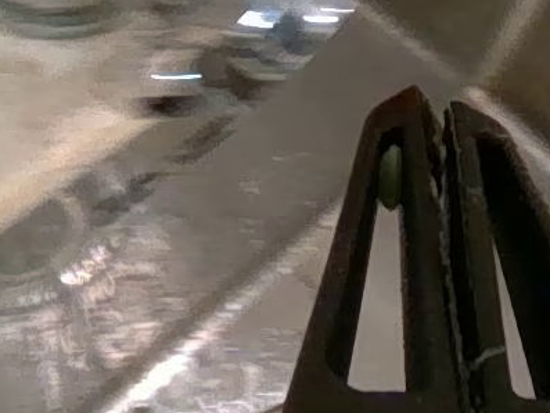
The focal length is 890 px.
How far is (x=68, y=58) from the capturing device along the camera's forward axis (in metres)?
0.222

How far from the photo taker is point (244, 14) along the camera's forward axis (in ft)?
0.523

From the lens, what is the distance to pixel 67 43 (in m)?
0.224

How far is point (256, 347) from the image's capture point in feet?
1.433

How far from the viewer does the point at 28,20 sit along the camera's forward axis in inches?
8.70
